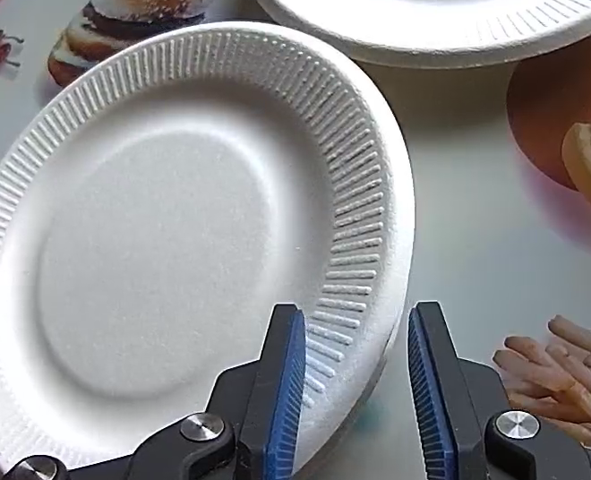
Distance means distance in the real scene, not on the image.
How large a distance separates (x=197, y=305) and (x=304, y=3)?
111 mm

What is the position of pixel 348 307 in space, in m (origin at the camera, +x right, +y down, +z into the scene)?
(0.013, 0.016, 0.131)

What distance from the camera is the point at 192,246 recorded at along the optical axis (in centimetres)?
16.8

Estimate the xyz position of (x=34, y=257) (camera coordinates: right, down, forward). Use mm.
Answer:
(-97, 8, 189)

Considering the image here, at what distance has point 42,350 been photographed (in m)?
0.174

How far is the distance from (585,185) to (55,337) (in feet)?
0.570

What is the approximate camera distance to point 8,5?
11.84 inches

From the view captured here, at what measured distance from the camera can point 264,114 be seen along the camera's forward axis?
0.565 ft

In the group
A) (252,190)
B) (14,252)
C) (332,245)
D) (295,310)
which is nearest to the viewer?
(295,310)

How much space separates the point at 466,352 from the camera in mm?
136

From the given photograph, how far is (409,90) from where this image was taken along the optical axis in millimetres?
172

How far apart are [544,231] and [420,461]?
7.0cm

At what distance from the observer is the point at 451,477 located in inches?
2.88

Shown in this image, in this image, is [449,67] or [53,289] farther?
[53,289]

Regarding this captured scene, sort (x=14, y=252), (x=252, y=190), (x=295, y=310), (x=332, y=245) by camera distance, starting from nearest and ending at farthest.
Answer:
(x=295, y=310)
(x=332, y=245)
(x=252, y=190)
(x=14, y=252)

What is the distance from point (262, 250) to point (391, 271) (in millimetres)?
45

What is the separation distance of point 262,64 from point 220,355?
0.092 metres

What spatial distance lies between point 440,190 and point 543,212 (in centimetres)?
3.1

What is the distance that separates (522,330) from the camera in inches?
5.23

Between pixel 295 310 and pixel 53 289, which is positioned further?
pixel 53 289

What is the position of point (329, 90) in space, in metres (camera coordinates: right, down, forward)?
(0.010, -0.043, 0.156)

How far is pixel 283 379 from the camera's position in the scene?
0.097 metres
